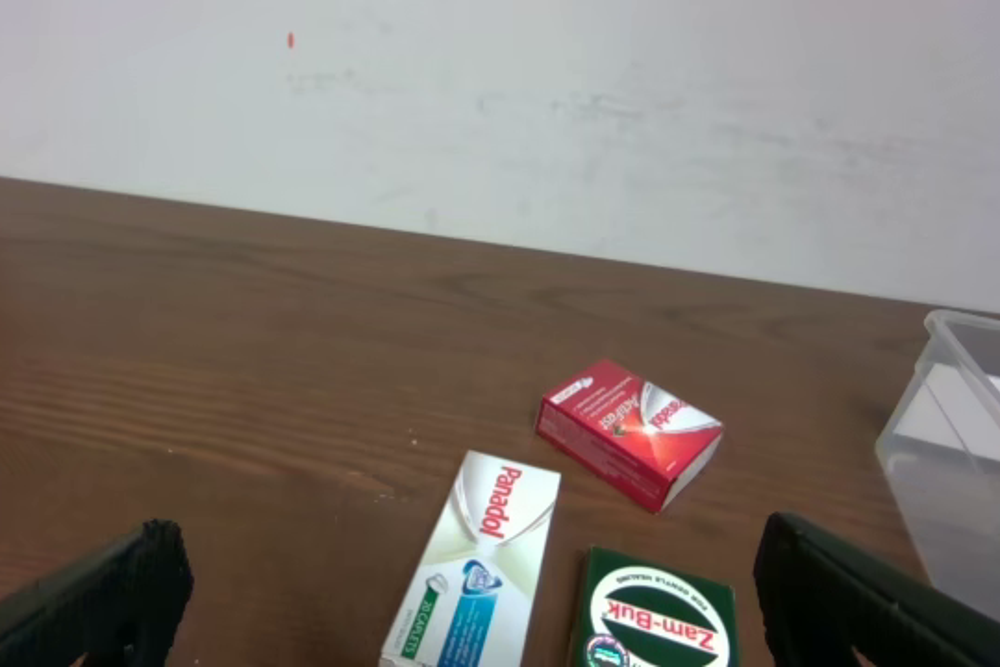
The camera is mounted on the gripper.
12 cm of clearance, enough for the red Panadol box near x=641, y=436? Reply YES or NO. YES
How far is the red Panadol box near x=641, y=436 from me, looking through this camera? Relative to the camera, the red Panadol box near x=641, y=436 sits at a depth of 33.6 cm.
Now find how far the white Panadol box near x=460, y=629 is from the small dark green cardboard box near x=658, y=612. Taking depth into account, the small dark green cardboard box near x=658, y=612 and the white Panadol box near x=460, y=629 are 8.4 cm apart.
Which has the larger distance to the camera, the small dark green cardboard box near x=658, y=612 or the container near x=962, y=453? Between the small dark green cardboard box near x=658, y=612 and the container near x=962, y=453, the one lying at greater depth is the container.
